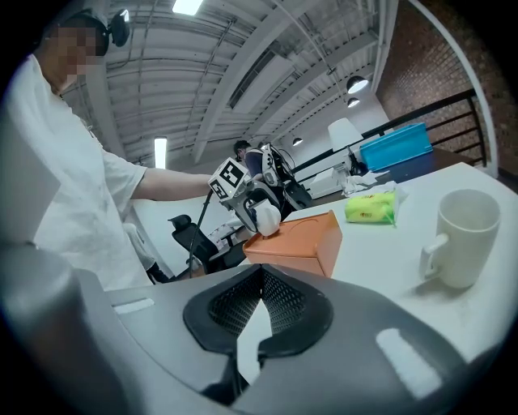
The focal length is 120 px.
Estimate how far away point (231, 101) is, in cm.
221.0
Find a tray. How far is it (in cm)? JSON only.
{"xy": [299, 238], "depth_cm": 25.8}
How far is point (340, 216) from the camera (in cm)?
36.9
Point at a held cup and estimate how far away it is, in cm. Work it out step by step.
Position in the image: (263, 217)
Opposite edges: (265, 200), (270, 235)
Apparent size = √((270 - 265)² + (235 - 200)²) = 35 px
Actual size ≈ 9.5 cm
Distance = focal length × actual size / apparent size = 120 × 9.5 / 35 = 32.6 cm
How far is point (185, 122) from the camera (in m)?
2.186
